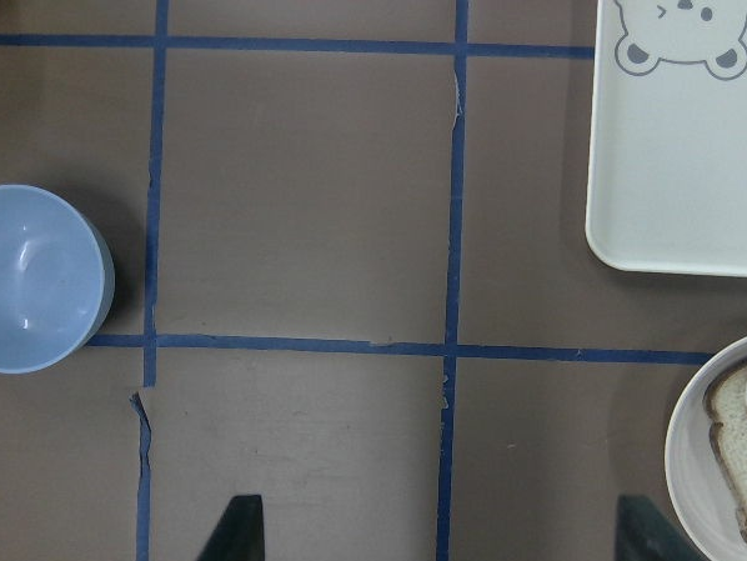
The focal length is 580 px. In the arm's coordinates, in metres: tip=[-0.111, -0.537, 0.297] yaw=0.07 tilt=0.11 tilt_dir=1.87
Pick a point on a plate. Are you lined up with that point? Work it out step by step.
Plate: pixel (702, 499)
Spot straight below the gripper: (416, 373)
Gap right in the image: about 0.222 m
Gap up in the image: about -0.099 m
Image right, in the arm's axes = (cos(yaw), sin(yaw)) = (cos(0.07), sin(0.07)) = (0.998, 0.070)
Image up, in the arm's axes = (-sin(yaw), cos(yaw)) = (-0.070, 0.998)
Move = gap right * image right + gap up * image up = 0.222 * (0.998, 0.070) + (-0.099) * (-0.070, 0.998) = (0.228, -0.083) m
New position = tip + move = (-0.111, -0.537) + (0.228, -0.083) = (0.117, -0.620) m
Length of the move = sqrt(0.228^2 + (-0.083)^2) = 0.243 m
Lined up (within 0.02 m)? 0.243 >= 0.02, so no
